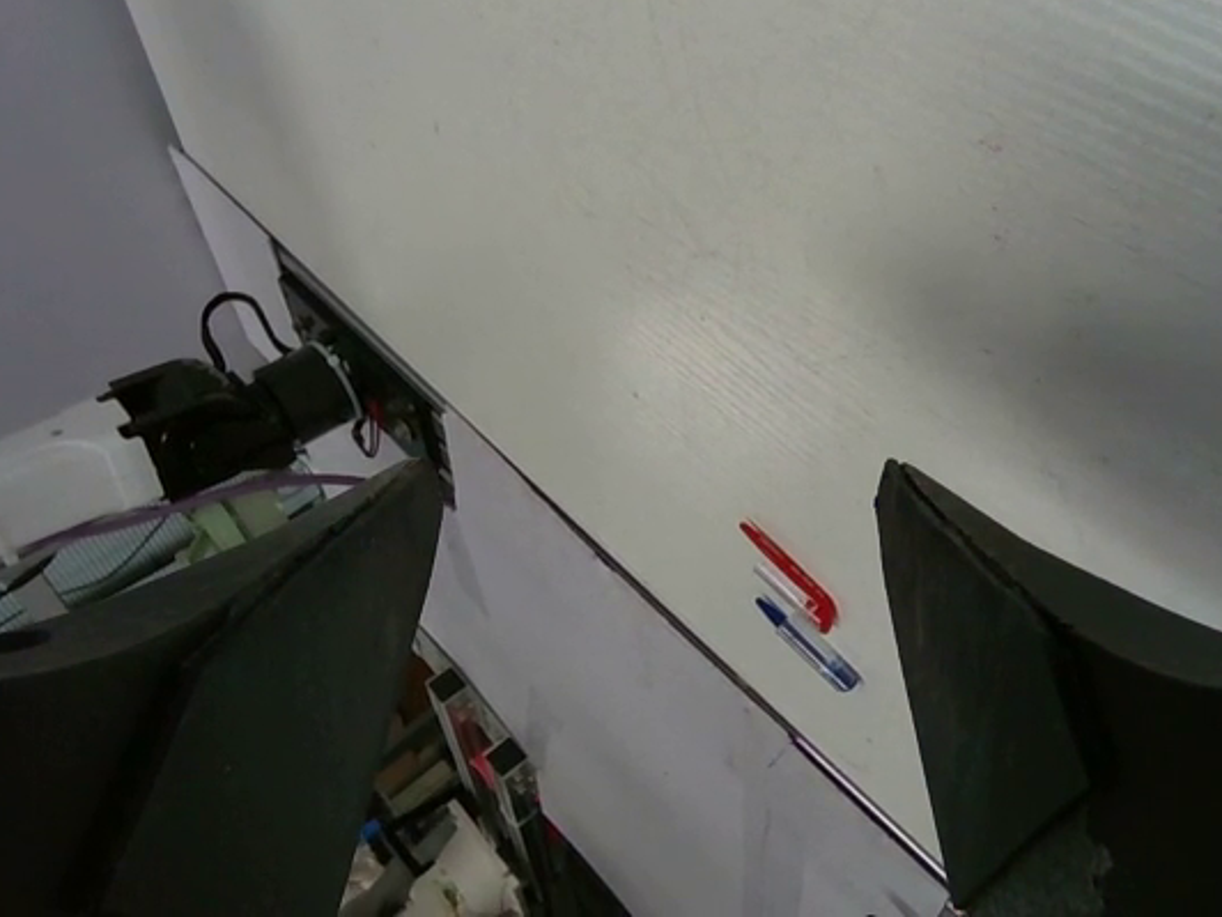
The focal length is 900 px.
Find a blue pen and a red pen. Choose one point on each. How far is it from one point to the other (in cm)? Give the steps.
Blue pen: at (830, 665), depth ≈ 35.1 cm
Red pen: at (821, 607), depth ≈ 33.4 cm
Gap in the image plane ≈ 2.8 cm
Depth gap = 35.1 - 33.4 = 1.7 cm
Total distance = √(gap in the image plane² + depth gap²) = √(2.8² + 1.7²) = 3.3 cm
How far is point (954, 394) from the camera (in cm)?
23.8
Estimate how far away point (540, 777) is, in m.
0.898
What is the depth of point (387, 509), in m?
0.122
